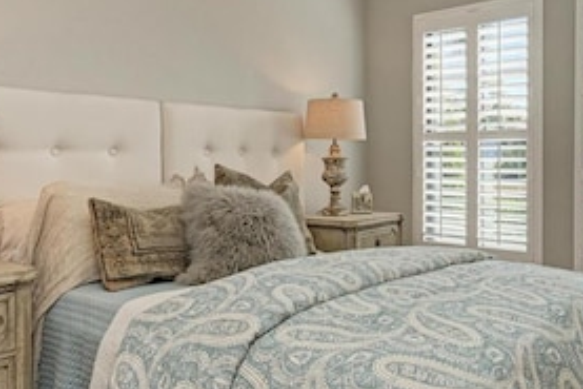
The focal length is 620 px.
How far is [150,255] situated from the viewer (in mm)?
2244

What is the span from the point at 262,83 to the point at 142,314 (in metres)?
2.18

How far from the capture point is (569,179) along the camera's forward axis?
3.51m

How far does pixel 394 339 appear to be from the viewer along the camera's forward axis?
4.85 ft

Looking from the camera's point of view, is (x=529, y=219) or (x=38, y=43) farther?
(x=529, y=219)

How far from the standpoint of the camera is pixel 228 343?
1.55 meters

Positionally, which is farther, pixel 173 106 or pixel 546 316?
pixel 173 106

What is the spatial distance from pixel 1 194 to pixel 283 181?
4.00 feet

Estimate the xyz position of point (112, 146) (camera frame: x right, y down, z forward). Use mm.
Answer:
(-807, -228, 2902)

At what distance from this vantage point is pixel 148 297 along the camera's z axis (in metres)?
1.99

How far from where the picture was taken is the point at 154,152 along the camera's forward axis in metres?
3.06

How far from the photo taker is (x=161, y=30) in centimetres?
318

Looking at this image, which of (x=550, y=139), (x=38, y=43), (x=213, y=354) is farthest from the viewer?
(x=550, y=139)

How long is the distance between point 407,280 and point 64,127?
63.5 inches

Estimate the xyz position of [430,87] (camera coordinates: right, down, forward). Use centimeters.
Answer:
(96, -74, 414)

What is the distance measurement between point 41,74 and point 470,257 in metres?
1.97

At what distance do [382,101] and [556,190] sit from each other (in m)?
1.42

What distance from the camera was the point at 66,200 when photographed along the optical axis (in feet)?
7.65

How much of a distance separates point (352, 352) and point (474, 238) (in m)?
2.72

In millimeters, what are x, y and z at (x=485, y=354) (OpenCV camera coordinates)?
(449, 366, 1417)

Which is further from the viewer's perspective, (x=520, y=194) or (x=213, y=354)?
(x=520, y=194)

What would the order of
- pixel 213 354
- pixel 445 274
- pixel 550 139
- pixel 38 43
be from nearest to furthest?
pixel 213 354 → pixel 445 274 → pixel 38 43 → pixel 550 139

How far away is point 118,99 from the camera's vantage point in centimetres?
293
